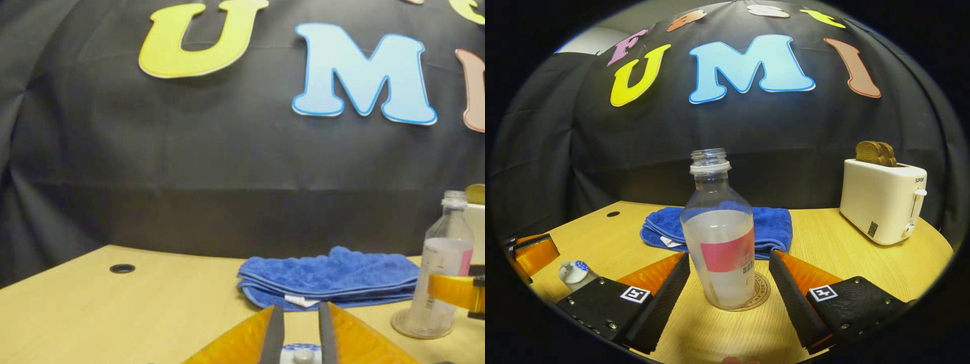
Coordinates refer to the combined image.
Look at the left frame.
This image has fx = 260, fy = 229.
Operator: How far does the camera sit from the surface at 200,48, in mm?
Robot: 593mm
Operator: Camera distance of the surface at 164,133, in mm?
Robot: 595mm
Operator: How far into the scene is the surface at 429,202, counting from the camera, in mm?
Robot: 524mm
